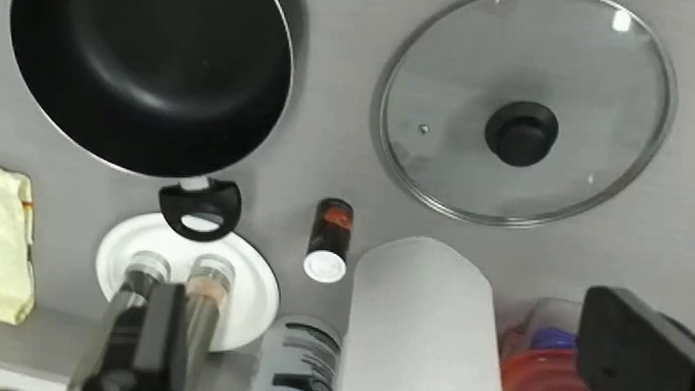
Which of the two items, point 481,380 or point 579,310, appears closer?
point 481,380

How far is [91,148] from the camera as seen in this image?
0.645 metres

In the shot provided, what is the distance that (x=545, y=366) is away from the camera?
2.395 ft

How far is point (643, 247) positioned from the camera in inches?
30.19

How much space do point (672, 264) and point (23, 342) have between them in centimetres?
76.6

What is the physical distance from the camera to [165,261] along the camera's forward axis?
846mm

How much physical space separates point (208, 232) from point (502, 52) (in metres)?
0.312

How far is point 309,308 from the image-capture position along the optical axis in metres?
0.881

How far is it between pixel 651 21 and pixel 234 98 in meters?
0.361

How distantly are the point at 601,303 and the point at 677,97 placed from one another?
56.9 cm

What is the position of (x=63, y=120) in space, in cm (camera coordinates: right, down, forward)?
(-26.2, -7.0, 63.8)

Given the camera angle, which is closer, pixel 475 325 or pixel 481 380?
pixel 481 380

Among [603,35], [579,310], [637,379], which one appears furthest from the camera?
[579,310]

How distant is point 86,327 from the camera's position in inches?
36.52

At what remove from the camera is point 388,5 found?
2.118 feet

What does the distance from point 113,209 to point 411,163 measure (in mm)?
350

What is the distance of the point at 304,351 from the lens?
841mm

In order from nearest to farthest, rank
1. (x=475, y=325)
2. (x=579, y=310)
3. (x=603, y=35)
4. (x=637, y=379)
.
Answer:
(x=637, y=379) → (x=603, y=35) → (x=475, y=325) → (x=579, y=310)

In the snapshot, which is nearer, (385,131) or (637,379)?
(637,379)

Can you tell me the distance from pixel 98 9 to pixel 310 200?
0.958ft

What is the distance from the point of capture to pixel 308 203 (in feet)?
2.572

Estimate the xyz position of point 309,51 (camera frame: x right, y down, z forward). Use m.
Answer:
(-0.037, -0.134, 0.678)

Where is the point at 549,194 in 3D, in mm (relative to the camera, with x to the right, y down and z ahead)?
(195, 0, 743)
